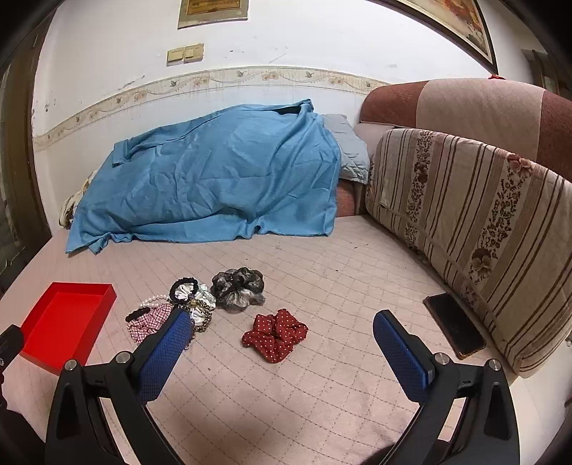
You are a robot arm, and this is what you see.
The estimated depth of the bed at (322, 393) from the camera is 23.9 cm.
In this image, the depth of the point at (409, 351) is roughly 6.9 cm.
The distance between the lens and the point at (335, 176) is 63.9 cm.
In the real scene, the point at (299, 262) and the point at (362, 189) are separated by 42.0 cm, point to point.
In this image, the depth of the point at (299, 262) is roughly 50.7 cm.
